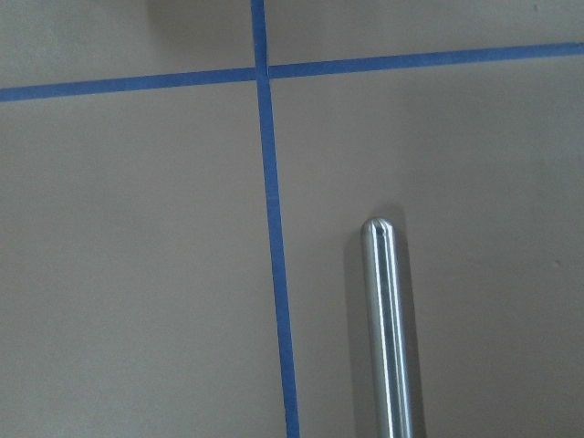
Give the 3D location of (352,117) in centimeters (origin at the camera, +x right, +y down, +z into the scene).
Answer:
(4.4, -7.7, 31.2)

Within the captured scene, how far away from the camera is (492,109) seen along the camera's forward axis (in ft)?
1.024

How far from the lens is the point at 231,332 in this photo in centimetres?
31.3

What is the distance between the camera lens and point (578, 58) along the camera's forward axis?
1.022 feet

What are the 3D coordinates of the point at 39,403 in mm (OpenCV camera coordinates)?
(-188, 136, 314)

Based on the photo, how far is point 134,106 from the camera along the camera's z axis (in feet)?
1.027

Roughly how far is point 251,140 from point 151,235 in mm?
102

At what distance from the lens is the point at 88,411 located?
0.314 metres

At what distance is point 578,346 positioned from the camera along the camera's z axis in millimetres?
313

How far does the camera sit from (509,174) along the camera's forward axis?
1.024 feet

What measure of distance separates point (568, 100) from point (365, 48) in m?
0.155

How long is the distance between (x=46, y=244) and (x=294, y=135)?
0.655ft

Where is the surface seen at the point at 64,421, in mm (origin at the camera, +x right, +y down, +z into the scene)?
(-170, 149, 314)

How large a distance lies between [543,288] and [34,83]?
15.98 inches

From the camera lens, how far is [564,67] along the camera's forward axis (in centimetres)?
31.2

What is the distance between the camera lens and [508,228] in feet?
1.025

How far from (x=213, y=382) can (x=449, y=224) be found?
0.209 metres

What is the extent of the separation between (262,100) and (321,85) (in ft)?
0.148
